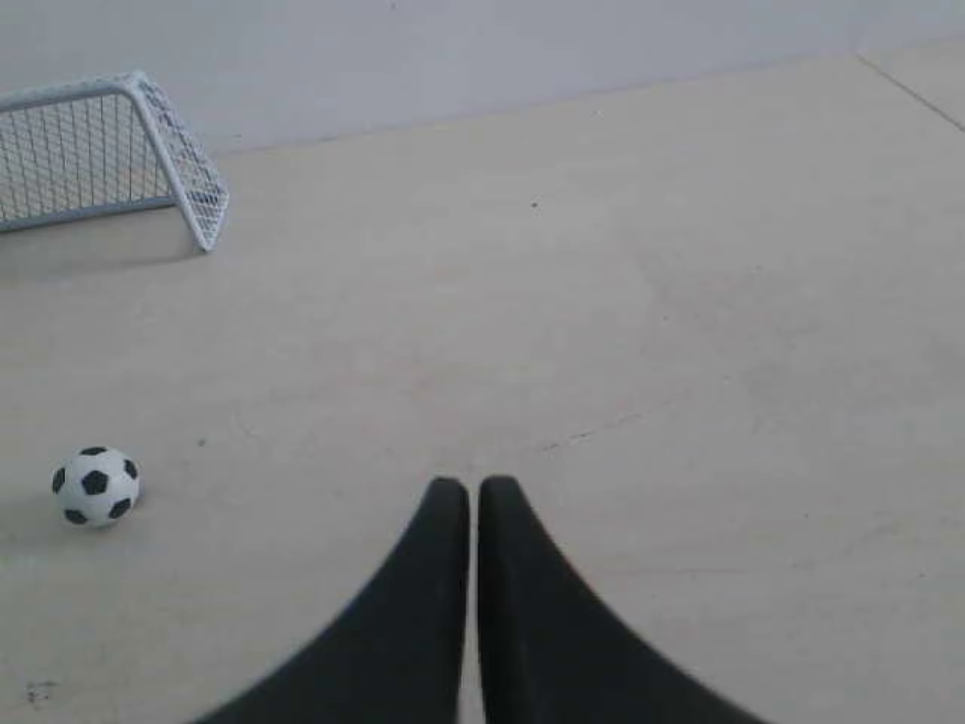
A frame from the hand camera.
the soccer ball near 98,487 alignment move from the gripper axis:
16.2 centimeters to the left; 10.5 centimeters down
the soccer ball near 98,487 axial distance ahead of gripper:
18.1 centimeters
